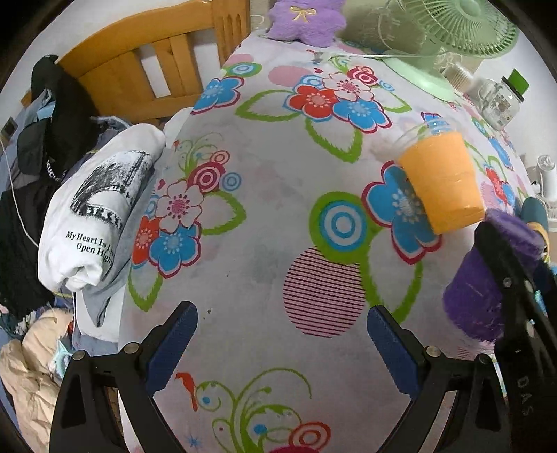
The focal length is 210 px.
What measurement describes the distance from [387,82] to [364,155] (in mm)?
202

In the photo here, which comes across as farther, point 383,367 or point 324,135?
point 324,135

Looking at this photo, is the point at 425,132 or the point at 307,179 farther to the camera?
the point at 425,132

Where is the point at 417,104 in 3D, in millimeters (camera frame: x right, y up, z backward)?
(204, 207, -220)

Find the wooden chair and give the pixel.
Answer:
(150, 70)

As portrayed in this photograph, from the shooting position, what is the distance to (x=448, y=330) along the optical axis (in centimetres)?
13.0

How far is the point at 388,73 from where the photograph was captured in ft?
0.810

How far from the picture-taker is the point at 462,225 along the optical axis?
0.117 metres

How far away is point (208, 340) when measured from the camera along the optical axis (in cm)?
12.4

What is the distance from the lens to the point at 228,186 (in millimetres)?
159

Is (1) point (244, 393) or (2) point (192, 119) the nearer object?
(1) point (244, 393)

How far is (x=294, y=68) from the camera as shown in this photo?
22.4cm

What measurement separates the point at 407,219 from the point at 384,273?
0.054 m

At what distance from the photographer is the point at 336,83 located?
0.709 ft

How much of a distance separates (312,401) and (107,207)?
0.346 m

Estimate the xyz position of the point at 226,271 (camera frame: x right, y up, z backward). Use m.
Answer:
(-0.036, -0.019, -0.139)

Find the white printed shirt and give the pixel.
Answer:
(94, 216)

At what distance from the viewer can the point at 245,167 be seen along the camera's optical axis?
0.541 feet

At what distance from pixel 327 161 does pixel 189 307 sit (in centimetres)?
15.2
